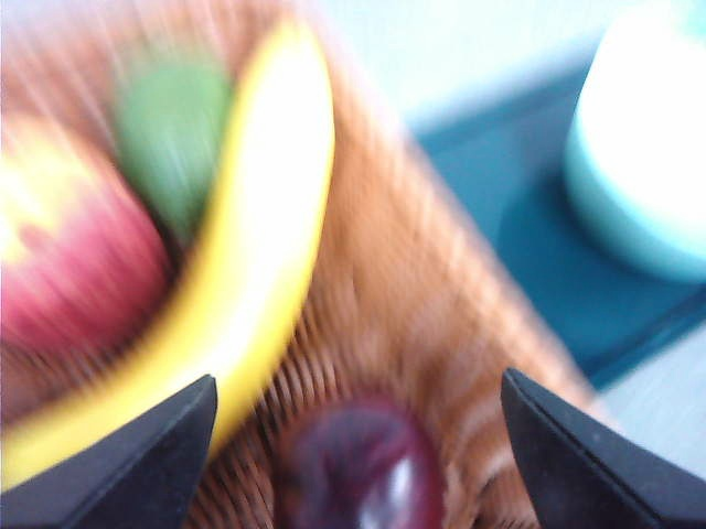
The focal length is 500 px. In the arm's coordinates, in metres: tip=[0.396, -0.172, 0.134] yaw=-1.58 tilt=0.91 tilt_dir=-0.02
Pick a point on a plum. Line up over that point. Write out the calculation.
Plum: at (356, 465)
Spot straight below the gripper: (364, 421)
Offset right in the image ≈ -0.002 m
Offset up in the image ≈ -0.012 m
Image right, in the arm's axes = (cos(yaw), sin(yaw)) = (cos(-1.58), sin(-1.58)) = (-0.009, -1.000)
Image up, in the arm's axes = (-sin(yaw), cos(yaw)) = (1.000, -0.009)
Move = offset right * image right + offset up * image up = -0.002 * (-0.009, -1.000) + (-0.012) * (1.000, -0.009) = (-0.012, 0.002) m
Goal = tip + move = (0.396, -0.172) + (-0.012, 0.002) = (0.384, -0.170) m
Distance to move = sqrt((-0.012)^2 + 0.002^2) = 0.012 m
Already lined up (within 0.02 m)? 0.012 < 0.02, so yes
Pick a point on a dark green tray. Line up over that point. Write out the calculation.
Dark green tray: at (499, 157)
Spot straight below the gripper: (364, 421)
Offset right in the image ≈ 0.075 m
Offset up in the image ≈ 0.156 m
Image right, in the arm's axes = (cos(yaw), sin(yaw)) = (cos(-1.58), sin(-1.58)) = (-0.009, -1.000)
Image up, in the arm's axes = (-sin(yaw), cos(yaw)) = (1.000, -0.009)
Move = offset right * image right + offset up * image up = 0.075 * (-0.009, -1.000) + 0.156 * (1.000, -0.009) = (0.155, -0.076) m
Goal = tip + move = (0.396, -0.172) + (0.155, -0.076) = (0.551, -0.248) m
Distance to move = sqrt(0.155^2 + (-0.076)^2) = 0.173 m
Already lined up (within 0.02 m)? 0.173 >= 0.02, so no
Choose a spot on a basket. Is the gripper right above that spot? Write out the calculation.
Basket: at (415, 314)
Spot straight below the gripper: (364, 421)
Offset right in the image ≈ 0.022 m
Offset up in the image ≈ 0.051 m
Image right, in the arm's axes = (cos(yaw), sin(yaw)) = (cos(-1.58), sin(-1.58)) = (-0.009, -1.000)
Image up, in the arm's axes = (-sin(yaw), cos(yaw)) = (1.000, -0.009)
Move = offset right * image right + offset up * image up = 0.022 * (-0.009, -1.000) + 0.051 * (1.000, -0.009) = (0.051, -0.022) m
Goal = tip + move = (0.396, -0.172) + (0.051, -0.022) = (0.447, -0.194) m
Distance to move = sqrt(0.051^2 + (-0.022)^2) = 0.056 m
Lined up (within 0.02 m)? 0.056 >= 0.02, so no
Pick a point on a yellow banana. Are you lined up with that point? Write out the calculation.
Yellow banana: at (226, 322)
Spot straight below the gripper: (364, 421)
Offset right in the image ≈ -0.048 m
Offset up in the image ≈ 0.037 m
Image right, in the arm's axes = (cos(yaw), sin(yaw)) = (cos(-1.58), sin(-1.58)) = (-0.009, -1.000)
Image up, in the arm's axes = (-sin(yaw), cos(yaw)) = (1.000, -0.009)
Move = offset right * image right + offset up * image up = -0.048 * (-0.009, -1.000) + 0.037 * (1.000, -0.009) = (0.037, 0.048) m
Goal = tip + move = (0.396, -0.172) + (0.037, 0.048) = (0.433, -0.124) m
Distance to move = sqrt(0.037^2 + 0.048^2) = 0.061 m
Lined up (within 0.02 m)? 0.061 >= 0.02, so no
